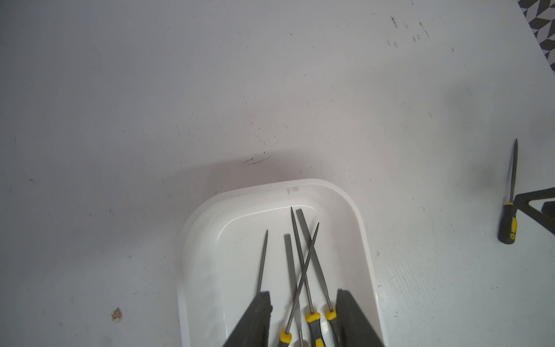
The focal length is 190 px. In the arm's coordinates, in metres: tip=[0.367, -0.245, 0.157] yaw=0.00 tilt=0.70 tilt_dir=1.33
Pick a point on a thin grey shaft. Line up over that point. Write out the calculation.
Thin grey shaft: at (299, 211)
Spot straight below the gripper: (264, 251)
Gap right in the picture ≈ 0.045 m
Gap up in the picture ≈ 0.046 m
Picture right, in the arm's axes = (cos(yaw), sin(yaw)) = (cos(0.00), sin(0.00)) = (1.000, 0.000)
Picture up, in the arm's axes = (-sin(yaw), cos(yaw)) = (0.000, 1.000)
Move = gap right · picture right + gap up · picture up = 0.045 · (1.000, 0.000) + 0.046 · (0.000, 1.000) = (0.045, 0.046) m
Goal = tip + move = (0.367, -0.245) + (0.045, 0.046) = (0.412, -0.199) m
Length of the move = √(0.045² + 0.046²) = 0.064 m
Lined up before moving (within 0.02 m)? 0.064 ≥ 0.02, so no
